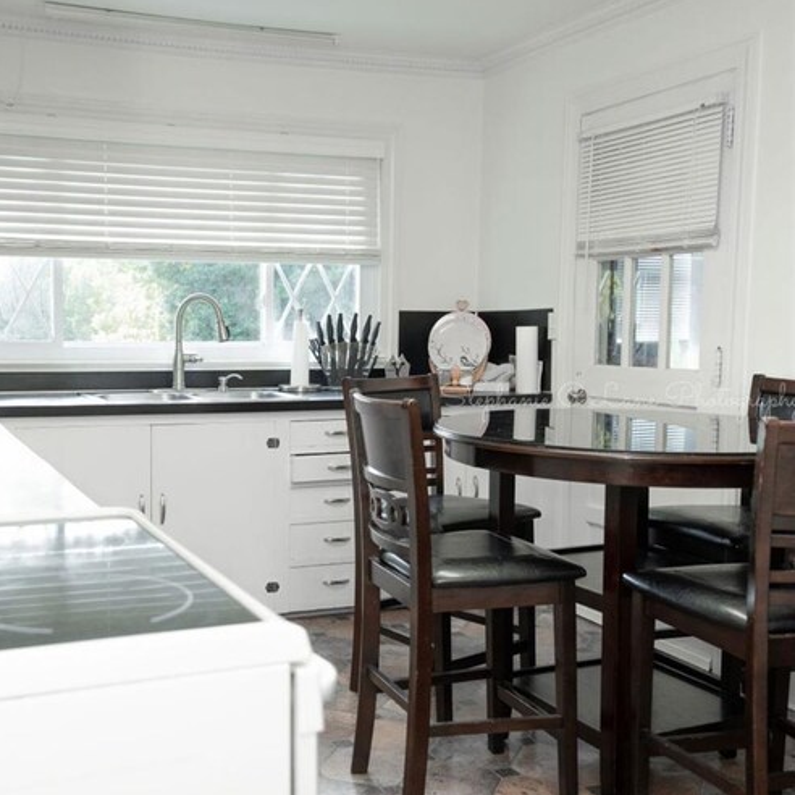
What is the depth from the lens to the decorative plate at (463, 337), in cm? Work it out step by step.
Edges: (461, 300), (461, 384)
Actual size parallel to the image plane ≈ 39.5 cm
Apparent size = 384 − 300 = 84 px
Focal length ≈ 1010 px
Depth = focal length × actual size / apparent size = 1010 × 39.5 / 84 = 474.9 cm
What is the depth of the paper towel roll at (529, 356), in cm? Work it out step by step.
Edges: (528, 325), (528, 395)
Actual size parallel to the image plane ≈ 30.4 cm
Apparent size = 395 − 325 = 70 px
Depth = focal length × actual size / apparent size = 1010 × 30.4 / 70 = 438.6 cm
